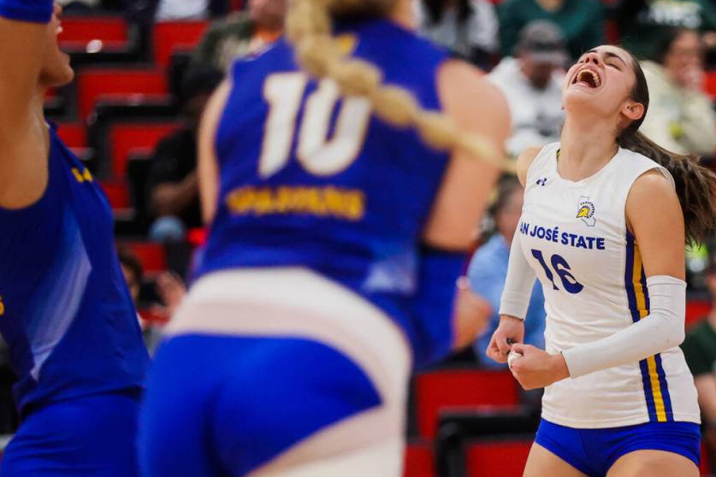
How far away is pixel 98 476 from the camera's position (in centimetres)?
528

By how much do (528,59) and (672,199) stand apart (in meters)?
8.15

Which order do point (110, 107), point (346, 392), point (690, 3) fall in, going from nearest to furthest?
point (346, 392) → point (110, 107) → point (690, 3)

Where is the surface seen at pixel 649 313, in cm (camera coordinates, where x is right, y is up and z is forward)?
(72, -19, 659)

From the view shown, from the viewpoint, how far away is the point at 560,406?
702cm

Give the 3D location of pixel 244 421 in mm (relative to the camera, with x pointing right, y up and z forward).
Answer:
(-165, -265, 3866)

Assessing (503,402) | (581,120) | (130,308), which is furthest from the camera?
(503,402)

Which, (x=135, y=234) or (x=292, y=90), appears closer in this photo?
(x=292, y=90)

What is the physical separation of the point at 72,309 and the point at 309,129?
1508mm

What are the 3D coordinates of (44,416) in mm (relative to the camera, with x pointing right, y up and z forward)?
(-632, -360, 5365)

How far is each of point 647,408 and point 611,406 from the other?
4.6 inches

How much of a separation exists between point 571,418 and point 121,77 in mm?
9245

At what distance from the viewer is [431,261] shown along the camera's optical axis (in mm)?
4170

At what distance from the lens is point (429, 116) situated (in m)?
4.03

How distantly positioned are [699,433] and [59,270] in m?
2.11

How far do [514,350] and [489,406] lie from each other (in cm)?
616

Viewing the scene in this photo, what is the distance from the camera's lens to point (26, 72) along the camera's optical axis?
5134mm

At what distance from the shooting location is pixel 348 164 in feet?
13.2

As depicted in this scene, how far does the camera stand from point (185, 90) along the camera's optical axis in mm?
14141

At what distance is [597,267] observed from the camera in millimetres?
6797

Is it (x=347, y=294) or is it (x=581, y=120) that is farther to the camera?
(x=581, y=120)

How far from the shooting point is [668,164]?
22.8 ft

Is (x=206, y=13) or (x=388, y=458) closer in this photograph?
(x=388, y=458)
